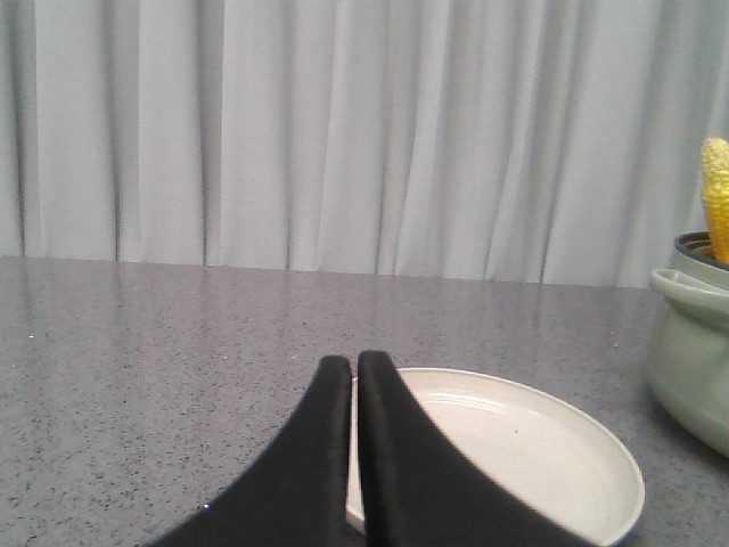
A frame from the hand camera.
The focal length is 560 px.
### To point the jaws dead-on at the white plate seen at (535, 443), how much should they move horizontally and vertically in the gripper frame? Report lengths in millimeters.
Right by 124 mm / down by 186 mm.

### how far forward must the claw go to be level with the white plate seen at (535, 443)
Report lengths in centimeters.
19.9 cm.

